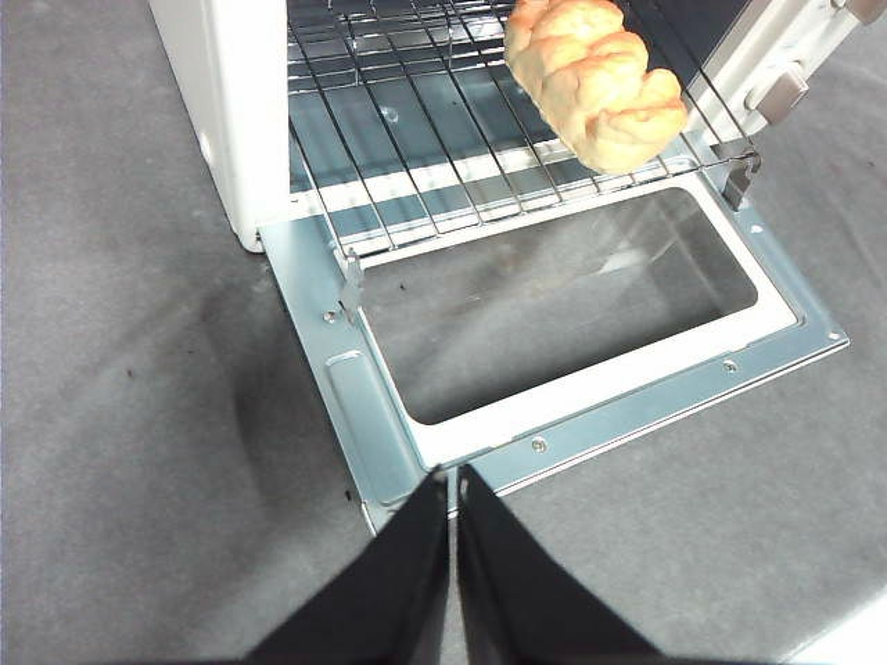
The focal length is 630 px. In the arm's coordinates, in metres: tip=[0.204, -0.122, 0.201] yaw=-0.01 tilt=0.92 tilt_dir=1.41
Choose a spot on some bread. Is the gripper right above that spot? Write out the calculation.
Bread: at (614, 111)
Spot straight below the gripper: (376, 598)
Offset right in the image ≈ 0.095 m
Offset up in the image ≈ 0.211 m
Image right, in the arm's axes = (cos(yaw), sin(yaw)) = (cos(-0.01), sin(-0.01)) = (1.000, -0.010)
Image up, in the arm's axes = (-sin(yaw), cos(yaw)) = (0.010, 1.000)
Move = offset right * image right + offset up * image up = 0.095 * (1.000, -0.010) + 0.211 * (0.010, 1.000) = (0.097, 0.210) m
Goal = tip + move = (0.204, -0.122) + (0.097, 0.210) = (0.301, 0.088) m
Distance to move = sqrt(0.097^2 + 0.210^2) = 0.231 m
Lined up (within 0.02 m)? 0.231 >= 0.02, so no
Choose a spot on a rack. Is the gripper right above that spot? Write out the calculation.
Rack: at (420, 144)
Spot straight below the gripper: (376, 598)
Offset right in the image ≈ 0.008 m
Offset up in the image ≈ 0.245 m
Image right, in the arm's axes = (cos(yaw), sin(yaw)) = (cos(-0.01), sin(-0.01)) = (1.000, -0.010)
Image up, in the arm's axes = (-sin(yaw), cos(yaw)) = (0.010, 1.000)
Move = offset right * image right + offset up * image up = 0.008 * (1.000, -0.010) + 0.245 * (0.010, 1.000) = (0.010, 0.245) m
Goal = tip + move = (0.204, -0.122) + (0.010, 0.245) = (0.214, 0.123) m
Distance to move = sqrt(0.010^2 + 0.245^2) = 0.245 m
Lined up (within 0.02 m)? 0.245 >= 0.02, so no
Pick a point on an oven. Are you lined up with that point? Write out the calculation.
Oven: at (509, 311)
Spot straight below the gripper: (376, 598)
Offset right in the image ≈ 0.068 m
Offset up in the image ≈ 0.159 m
Image right, in the arm's axes = (cos(yaw), sin(yaw)) = (cos(-0.01), sin(-0.01)) = (1.000, -0.010)
Image up, in the arm's axes = (-sin(yaw), cos(yaw)) = (0.010, 1.000)
Move = offset right * image right + offset up * image up = 0.068 * (1.000, -0.010) + 0.159 * (0.010, 1.000) = (0.070, 0.158) m
Goal = tip + move = (0.204, -0.122) + (0.070, 0.158) = (0.274, 0.036) m
Distance to move = sqrt(0.070^2 + 0.158^2) = 0.173 m
Lined up (within 0.02 m)? 0.173 >= 0.02, so no
